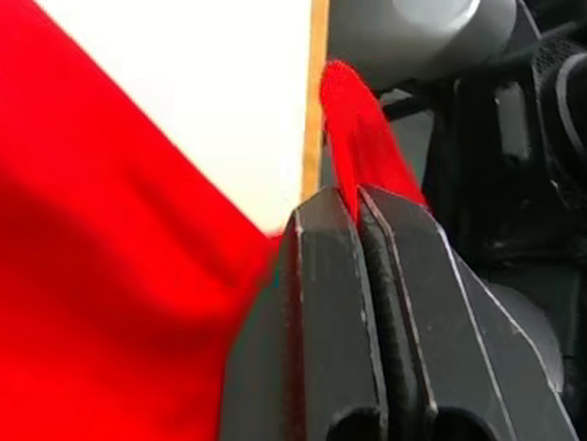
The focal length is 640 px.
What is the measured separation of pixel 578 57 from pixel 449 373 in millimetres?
283

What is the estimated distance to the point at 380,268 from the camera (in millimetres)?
73

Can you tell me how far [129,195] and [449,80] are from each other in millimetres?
316

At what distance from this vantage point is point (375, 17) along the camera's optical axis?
40.0 cm

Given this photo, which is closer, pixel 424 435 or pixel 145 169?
pixel 424 435

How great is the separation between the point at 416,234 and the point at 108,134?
0.240 ft

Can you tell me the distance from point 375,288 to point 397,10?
13.87 inches

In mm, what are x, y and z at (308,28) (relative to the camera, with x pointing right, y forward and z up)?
(4, 164, 50)

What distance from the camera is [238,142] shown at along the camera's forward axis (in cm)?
13.8

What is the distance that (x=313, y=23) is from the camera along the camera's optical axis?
0.162 m

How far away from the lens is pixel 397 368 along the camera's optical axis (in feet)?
0.210

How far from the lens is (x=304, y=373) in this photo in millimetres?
63

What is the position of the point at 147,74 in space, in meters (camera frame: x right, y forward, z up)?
(-0.032, 0.136, 0.032)

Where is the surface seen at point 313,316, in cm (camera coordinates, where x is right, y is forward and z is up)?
(0.2, 6.7, -1.0)

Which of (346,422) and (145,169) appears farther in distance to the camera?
(145,169)

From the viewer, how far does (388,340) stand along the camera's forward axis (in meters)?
0.067

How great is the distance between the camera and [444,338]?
0.065 meters

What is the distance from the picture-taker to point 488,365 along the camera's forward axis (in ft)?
0.209
